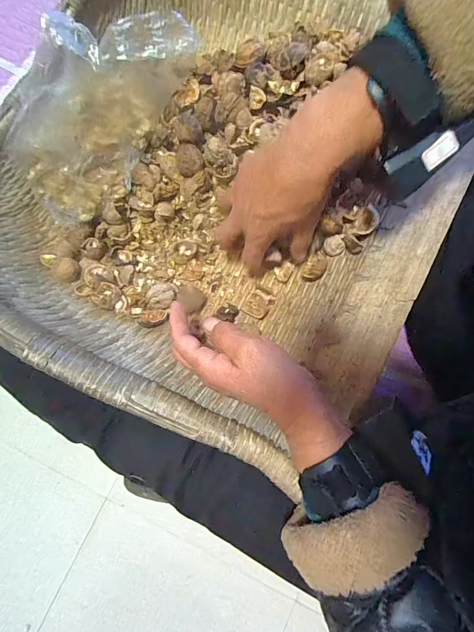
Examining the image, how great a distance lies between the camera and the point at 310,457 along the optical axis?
0.242m

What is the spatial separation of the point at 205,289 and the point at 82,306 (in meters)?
0.141

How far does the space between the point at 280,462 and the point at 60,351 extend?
211 mm

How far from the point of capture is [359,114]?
0.720 feet

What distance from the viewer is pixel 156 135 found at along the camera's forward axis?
1.361 ft

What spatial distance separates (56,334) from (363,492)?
11.45 inches

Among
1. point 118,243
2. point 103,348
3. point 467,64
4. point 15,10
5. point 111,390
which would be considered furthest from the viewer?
point 15,10

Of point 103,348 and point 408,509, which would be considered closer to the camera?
point 408,509

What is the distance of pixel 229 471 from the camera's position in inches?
11.41

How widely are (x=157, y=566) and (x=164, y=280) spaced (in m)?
0.802

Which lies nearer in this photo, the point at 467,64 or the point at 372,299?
the point at 467,64

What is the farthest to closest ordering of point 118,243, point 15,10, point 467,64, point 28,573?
1. point 28,573
2. point 15,10
3. point 118,243
4. point 467,64

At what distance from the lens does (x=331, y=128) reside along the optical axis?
0.227 m

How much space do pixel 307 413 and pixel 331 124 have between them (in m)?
0.195

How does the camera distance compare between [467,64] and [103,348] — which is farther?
[103,348]

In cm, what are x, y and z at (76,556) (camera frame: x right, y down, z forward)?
(-40.4, 60.4, 87.4)

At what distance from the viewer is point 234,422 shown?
0.298 m

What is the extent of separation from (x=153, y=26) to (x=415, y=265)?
0.340 m

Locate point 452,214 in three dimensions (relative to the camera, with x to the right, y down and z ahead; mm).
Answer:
(190, -90, 306)

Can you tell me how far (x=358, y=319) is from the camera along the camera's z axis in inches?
12.11

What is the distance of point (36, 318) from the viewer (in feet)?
1.126

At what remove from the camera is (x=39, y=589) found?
0.828 metres

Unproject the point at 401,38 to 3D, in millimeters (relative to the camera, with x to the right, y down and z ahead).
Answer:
(95, -161, 201)
